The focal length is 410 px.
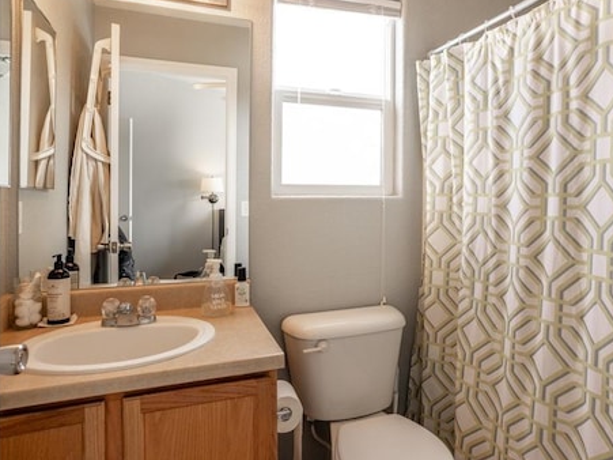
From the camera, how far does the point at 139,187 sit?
155 centimetres

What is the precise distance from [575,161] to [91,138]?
1578mm

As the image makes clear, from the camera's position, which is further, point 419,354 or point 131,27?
point 419,354

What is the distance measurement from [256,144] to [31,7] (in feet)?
2.77

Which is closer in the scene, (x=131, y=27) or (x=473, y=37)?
(x=131, y=27)

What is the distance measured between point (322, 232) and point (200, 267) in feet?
1.67

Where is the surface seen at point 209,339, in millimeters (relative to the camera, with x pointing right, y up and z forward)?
(-282, -324, 1286)

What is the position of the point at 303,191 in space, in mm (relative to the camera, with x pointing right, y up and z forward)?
(-6, 173, 1821)

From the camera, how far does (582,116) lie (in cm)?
109

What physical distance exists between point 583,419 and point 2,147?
1899 millimetres

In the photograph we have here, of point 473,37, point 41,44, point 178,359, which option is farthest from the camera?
point 473,37

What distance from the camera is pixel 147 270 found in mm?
1587

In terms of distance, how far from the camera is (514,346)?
1.36 m

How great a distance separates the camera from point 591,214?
3.52 ft

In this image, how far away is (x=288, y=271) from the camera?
5.70 feet

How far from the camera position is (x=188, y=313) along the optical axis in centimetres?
157

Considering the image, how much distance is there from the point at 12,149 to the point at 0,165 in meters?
0.12

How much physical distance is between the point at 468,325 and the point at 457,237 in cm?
35

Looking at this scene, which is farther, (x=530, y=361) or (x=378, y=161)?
(x=378, y=161)

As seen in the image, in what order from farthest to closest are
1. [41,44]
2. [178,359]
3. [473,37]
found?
[473,37], [41,44], [178,359]

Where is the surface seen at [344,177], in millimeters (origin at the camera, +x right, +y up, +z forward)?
(181, 243, 1881)

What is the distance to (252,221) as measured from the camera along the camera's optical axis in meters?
1.68

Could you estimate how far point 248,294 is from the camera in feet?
5.35
